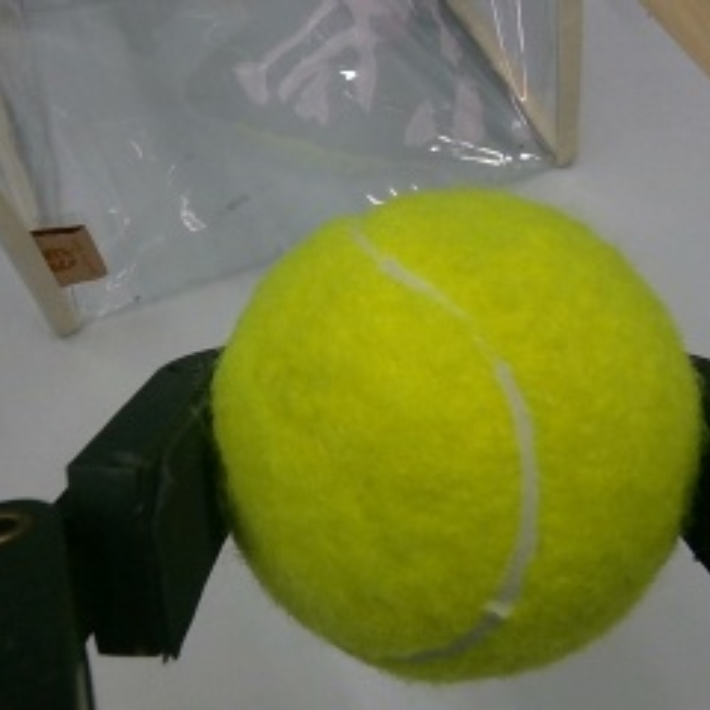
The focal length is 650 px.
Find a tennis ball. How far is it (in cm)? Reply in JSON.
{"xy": [457, 391], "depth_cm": 6.7}
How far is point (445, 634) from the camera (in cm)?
7.0
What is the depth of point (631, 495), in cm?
7.1
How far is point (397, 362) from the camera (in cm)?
6.9
